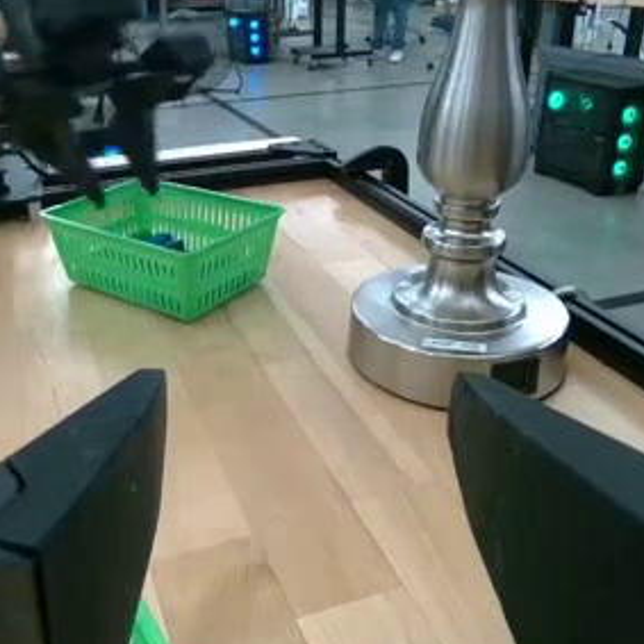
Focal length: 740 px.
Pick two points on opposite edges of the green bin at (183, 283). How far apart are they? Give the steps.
Physical span ≈ 16.0 cm
Opposite edges: (49, 222), (265, 270)
Apparent span = √((265 - 49)² + (270 - 222)²) = 221 px
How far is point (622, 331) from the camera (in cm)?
43.2
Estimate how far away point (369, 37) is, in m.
4.926
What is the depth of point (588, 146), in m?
3.066
